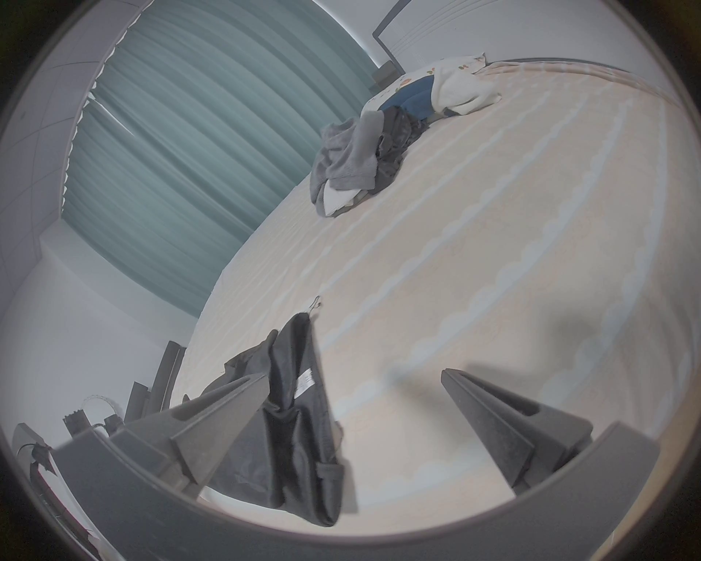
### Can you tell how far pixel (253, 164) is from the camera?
123.8 centimeters.

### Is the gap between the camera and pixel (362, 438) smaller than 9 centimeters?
No.

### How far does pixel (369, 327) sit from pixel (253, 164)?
162.2 centimeters.

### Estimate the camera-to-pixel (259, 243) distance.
84.0 centimeters.

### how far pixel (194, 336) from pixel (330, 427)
117.1 centimeters.

